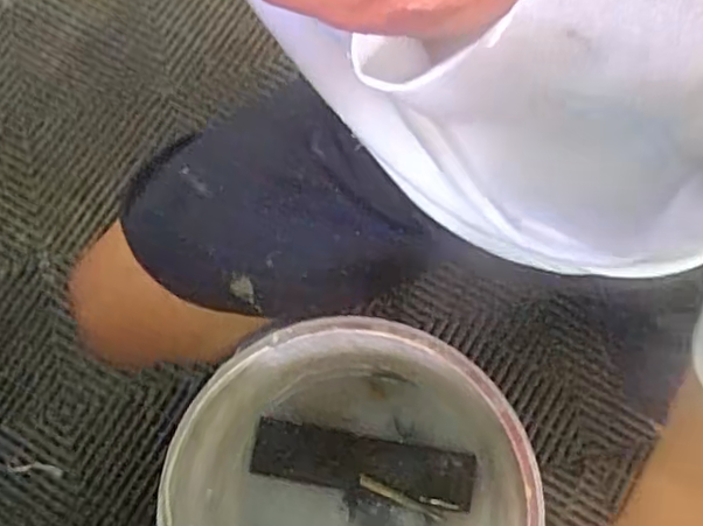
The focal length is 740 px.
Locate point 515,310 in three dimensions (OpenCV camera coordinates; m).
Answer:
(0.205, 0.060, 0.925)

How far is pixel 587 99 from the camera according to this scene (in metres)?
0.30

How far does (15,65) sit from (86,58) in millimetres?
96

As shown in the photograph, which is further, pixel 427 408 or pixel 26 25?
pixel 26 25

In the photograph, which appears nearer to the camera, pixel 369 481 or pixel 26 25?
pixel 369 481

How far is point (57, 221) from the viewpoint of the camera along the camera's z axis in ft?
3.21

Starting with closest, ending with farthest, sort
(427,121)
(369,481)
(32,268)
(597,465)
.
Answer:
1. (427,121)
2. (369,481)
3. (597,465)
4. (32,268)

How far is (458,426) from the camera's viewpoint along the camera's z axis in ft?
2.50

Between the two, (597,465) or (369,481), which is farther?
(597,465)

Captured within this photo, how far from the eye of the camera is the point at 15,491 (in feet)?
2.90

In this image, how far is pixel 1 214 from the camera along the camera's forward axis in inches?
38.52

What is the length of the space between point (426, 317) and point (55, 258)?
48.5 centimetres

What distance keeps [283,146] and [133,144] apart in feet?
1.46

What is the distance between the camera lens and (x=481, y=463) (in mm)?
738

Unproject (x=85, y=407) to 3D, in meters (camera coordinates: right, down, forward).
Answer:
(-0.325, 0.177, 0.906)

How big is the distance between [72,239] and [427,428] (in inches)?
20.88

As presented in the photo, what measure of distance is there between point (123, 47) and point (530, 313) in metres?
0.66

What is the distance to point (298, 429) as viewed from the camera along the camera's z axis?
0.77 metres

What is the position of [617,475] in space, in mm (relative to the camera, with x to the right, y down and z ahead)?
(305, 244, 846)

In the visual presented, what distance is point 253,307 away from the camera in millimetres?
639

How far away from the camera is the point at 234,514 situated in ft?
2.42

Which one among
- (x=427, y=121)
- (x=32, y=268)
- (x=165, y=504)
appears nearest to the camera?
(x=427, y=121)

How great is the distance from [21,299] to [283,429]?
41.4 cm
